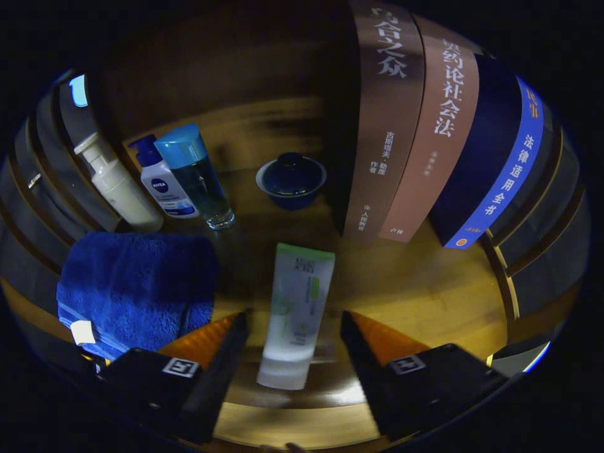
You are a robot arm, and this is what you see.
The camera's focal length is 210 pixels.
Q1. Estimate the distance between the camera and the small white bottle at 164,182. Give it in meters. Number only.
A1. 0.186

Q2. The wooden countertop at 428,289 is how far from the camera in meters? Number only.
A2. 0.168

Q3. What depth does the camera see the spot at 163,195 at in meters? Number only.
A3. 0.205

